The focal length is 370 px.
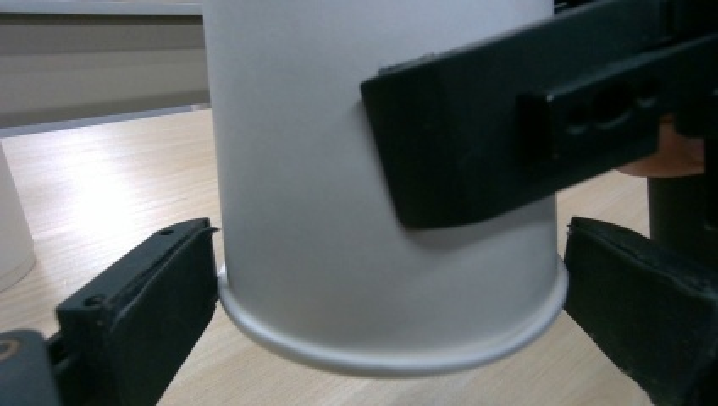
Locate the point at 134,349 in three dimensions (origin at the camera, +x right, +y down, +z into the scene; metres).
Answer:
(-0.036, 0.024, 0.059)

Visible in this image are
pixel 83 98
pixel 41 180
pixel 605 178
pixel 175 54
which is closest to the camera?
pixel 41 180

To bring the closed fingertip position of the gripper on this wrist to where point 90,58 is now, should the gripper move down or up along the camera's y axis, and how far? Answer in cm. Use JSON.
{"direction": "up", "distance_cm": 52.4}

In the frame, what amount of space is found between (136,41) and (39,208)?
136.7 cm

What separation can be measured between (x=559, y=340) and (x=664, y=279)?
0.531 feet

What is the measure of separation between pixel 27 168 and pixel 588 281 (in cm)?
44.4

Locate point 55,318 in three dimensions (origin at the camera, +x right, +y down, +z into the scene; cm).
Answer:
(-16.2, 6.2, 19.4)

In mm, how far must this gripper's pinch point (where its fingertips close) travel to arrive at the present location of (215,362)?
123

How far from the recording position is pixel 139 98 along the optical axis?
4.754ft

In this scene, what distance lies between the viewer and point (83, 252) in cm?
24.1

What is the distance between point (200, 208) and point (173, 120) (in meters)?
0.236

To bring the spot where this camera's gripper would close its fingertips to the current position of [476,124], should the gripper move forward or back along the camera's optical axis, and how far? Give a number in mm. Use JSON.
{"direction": "back", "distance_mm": 68}

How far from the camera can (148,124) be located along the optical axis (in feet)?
1.485

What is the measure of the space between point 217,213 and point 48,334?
0.416 feet

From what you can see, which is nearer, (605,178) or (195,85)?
(605,178)

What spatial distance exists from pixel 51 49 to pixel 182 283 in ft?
5.278

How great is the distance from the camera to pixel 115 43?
1322 millimetres

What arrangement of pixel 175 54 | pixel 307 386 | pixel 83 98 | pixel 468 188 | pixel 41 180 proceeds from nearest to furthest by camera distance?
pixel 468 188
pixel 307 386
pixel 41 180
pixel 83 98
pixel 175 54

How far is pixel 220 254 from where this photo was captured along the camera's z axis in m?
0.252

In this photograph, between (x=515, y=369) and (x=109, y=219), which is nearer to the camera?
(x=515, y=369)

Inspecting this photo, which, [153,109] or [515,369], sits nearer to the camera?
[515,369]

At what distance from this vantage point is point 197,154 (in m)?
0.381

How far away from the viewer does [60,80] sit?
4.160ft

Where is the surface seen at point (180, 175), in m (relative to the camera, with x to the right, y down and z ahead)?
(-0.167, -0.027, 0.342)

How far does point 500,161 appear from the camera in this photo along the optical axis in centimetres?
4.8

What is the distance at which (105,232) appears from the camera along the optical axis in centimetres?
26.1

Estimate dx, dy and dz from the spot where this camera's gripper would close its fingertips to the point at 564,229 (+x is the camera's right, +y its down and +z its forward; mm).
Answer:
(154, 13, 178)
